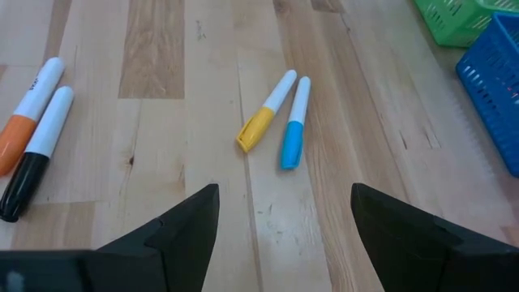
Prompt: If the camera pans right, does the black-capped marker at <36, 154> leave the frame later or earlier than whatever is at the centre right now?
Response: Earlier

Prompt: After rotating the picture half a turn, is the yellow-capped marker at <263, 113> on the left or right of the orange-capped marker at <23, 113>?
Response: Left

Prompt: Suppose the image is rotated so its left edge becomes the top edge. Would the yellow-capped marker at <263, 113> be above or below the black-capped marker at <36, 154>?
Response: Below

